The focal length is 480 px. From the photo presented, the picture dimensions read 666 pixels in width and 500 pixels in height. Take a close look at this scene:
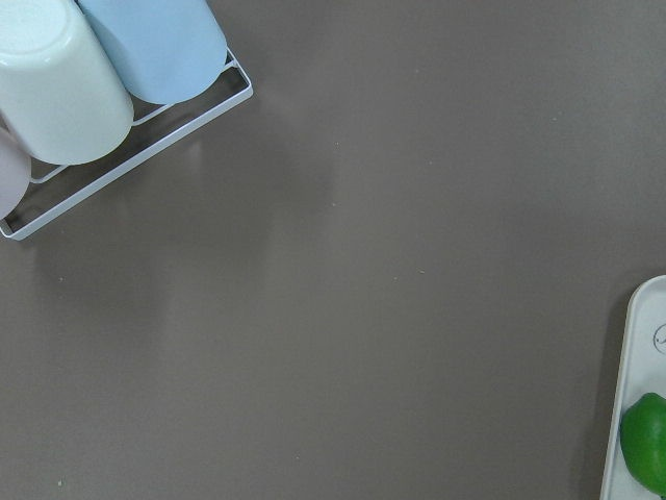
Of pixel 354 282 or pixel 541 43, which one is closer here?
pixel 354 282

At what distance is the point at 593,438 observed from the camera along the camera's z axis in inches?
14.99

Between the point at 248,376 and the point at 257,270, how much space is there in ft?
0.273

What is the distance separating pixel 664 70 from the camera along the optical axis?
0.424 m

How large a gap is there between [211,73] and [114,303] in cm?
19.3

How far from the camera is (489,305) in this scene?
39.1 cm

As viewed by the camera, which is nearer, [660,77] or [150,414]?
[150,414]

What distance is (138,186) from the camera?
39.3 centimetres

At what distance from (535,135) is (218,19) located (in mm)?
289

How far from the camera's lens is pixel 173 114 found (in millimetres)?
400

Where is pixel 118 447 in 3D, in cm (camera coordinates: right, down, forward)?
(-16.3, 14.7, 36.6)

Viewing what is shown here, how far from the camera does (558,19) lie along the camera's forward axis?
0.427 metres

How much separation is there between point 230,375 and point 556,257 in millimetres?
280

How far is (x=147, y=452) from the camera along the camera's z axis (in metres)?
0.367

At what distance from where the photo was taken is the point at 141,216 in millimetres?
390

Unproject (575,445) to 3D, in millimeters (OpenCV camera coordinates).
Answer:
(191, 151, 379)

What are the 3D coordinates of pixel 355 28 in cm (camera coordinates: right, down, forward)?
(1.9, -19.3, 41.8)

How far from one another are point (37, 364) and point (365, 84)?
34.5 cm

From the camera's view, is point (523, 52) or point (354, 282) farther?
point (523, 52)

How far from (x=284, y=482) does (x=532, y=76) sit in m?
0.391

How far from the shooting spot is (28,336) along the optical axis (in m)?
0.374
